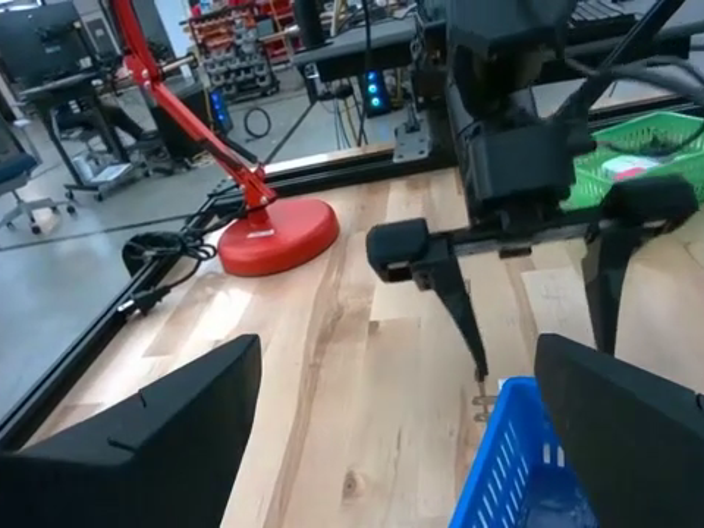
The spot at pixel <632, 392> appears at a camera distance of 3.0 inches.
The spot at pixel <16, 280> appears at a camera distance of 122.9 inches.
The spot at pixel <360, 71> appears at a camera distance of 39.9 inches.
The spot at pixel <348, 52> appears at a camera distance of 38.8 inches.
